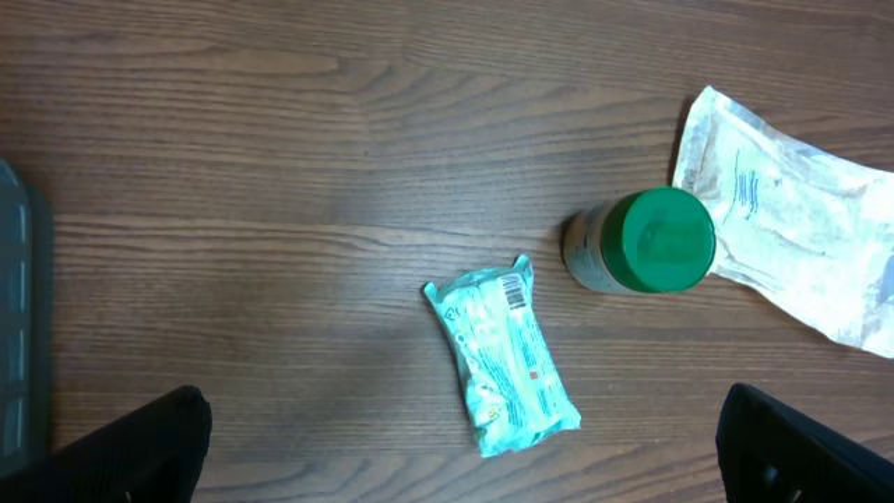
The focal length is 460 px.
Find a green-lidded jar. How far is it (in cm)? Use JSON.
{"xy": [640, 242], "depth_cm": 27.3}
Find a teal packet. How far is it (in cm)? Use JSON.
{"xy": [520, 405], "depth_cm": 30.9}
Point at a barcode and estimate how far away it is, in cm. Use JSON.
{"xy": [510, 280], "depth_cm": 32.1}
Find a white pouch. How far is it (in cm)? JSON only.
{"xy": [799, 203], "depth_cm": 36.9}
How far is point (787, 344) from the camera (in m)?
0.39
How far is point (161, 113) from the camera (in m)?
0.30
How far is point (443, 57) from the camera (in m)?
0.34
